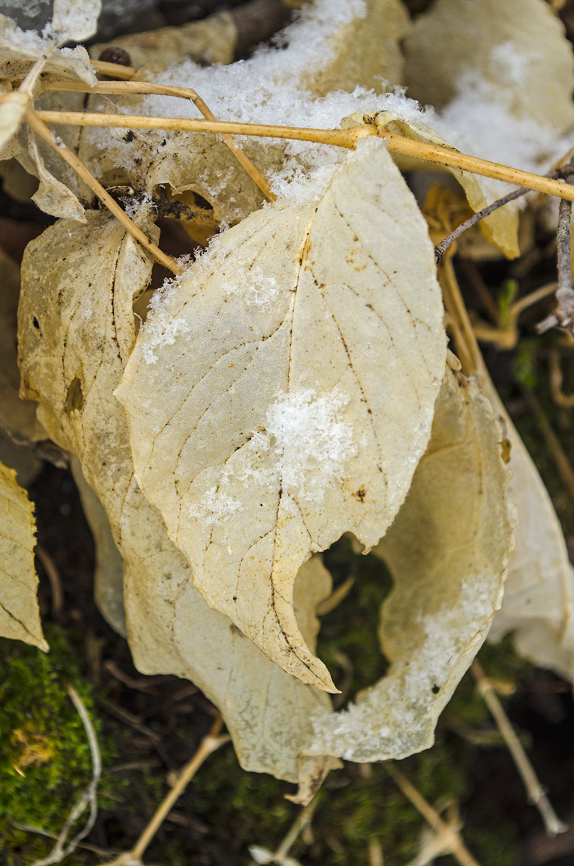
Operator: What is the real-world size of the curled dry leaf near (153, 567) at its longest?
Robot: 7.8cm
Operator: Depth to the curled dry leaf near (153, 567), please.
Robot: 10.4cm
